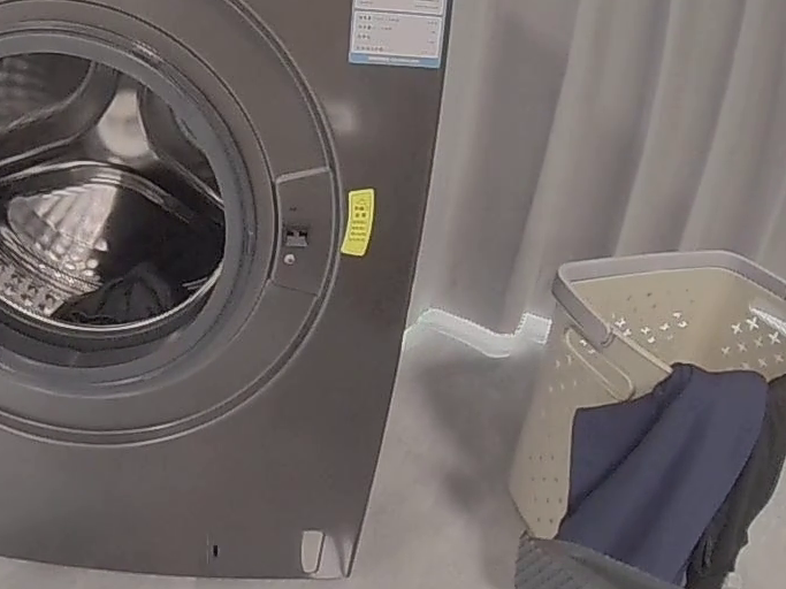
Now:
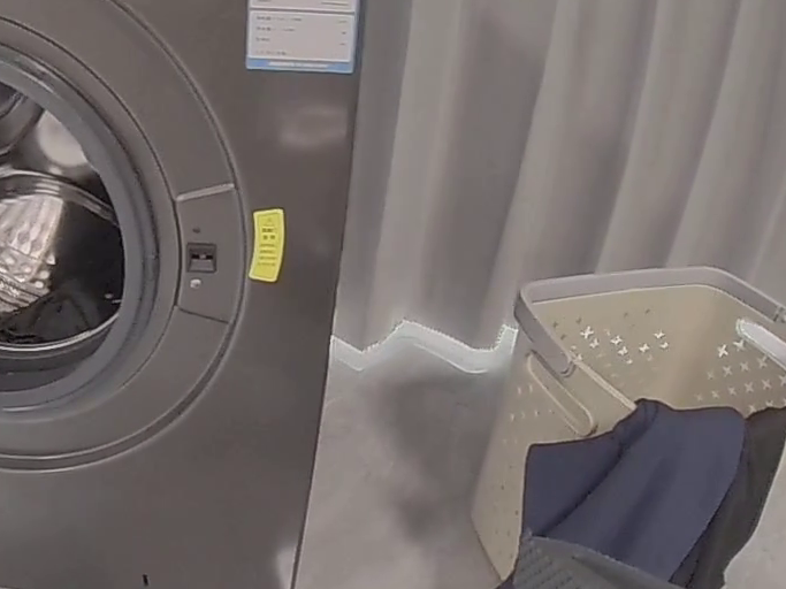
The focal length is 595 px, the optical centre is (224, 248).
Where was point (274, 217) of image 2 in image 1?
[366, 197]
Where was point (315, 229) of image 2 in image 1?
[401, 208]
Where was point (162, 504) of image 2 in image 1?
[239, 473]
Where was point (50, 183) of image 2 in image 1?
[109, 173]
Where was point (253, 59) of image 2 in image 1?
[355, 54]
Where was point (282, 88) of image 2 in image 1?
[378, 80]
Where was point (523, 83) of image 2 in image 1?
[546, 80]
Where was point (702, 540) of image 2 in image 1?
[730, 495]
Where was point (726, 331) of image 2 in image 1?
[740, 311]
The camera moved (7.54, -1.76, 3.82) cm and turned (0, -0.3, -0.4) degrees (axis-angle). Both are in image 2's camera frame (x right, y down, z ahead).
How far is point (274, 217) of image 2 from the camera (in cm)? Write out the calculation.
Match in image 1: (366, 197)
Lens distortion: small
With the camera's turn undone = (366, 197) rotated by (0, 0.3, 0.4) degrees = (370, 198)
Disparity in x = 370 - 274 = 96 px
Pixels from centre = 370 - 224 = 146 px
Depth = (focal length · move right - pixels from centre · move ahead) / disparity = (595 · 7.54 - 146 · 3.82) / 96 = (4486.3 - 557.72) / 96 = 3928.58 / 96 = 40.9 cm
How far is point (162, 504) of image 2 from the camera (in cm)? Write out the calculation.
Match in image 1: (239, 473)
Lens distortion: too large to triangulate
Depth ≈ 53.8 cm
